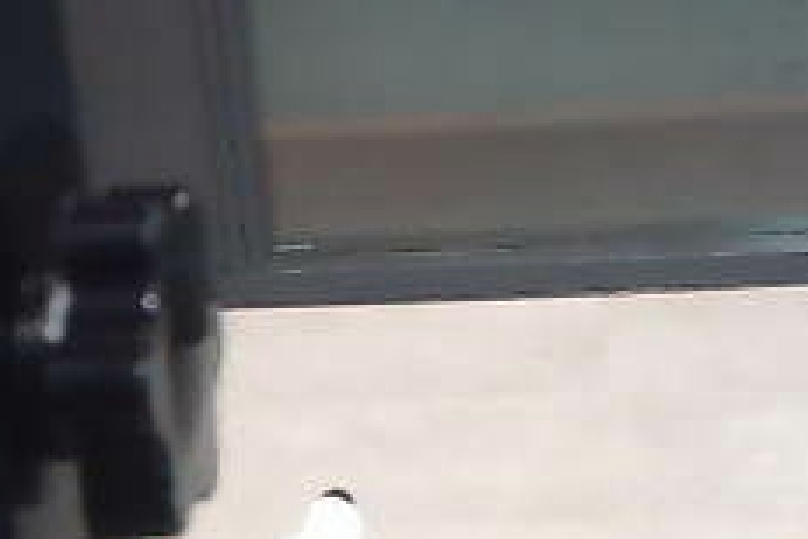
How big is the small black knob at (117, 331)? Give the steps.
Real size: about 2.1 cm
Endpoints: (105, 194), (136, 532)
Size in the image = sqrt((136 - 105)^2 + (532 - 194)^2) = 339 px
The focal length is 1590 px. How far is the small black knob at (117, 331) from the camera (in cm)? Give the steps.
Distance = focal length * real size / size in the image = 1590 * 2.1 / 339 = 9.8 cm
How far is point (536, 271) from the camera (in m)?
2.205
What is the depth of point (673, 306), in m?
2.180
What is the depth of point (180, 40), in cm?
207.1
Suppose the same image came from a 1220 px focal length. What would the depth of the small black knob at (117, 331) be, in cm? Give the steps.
Distance = focal length * real size / size in the image = 1220 * 2.1 / 339 = 7.6 cm
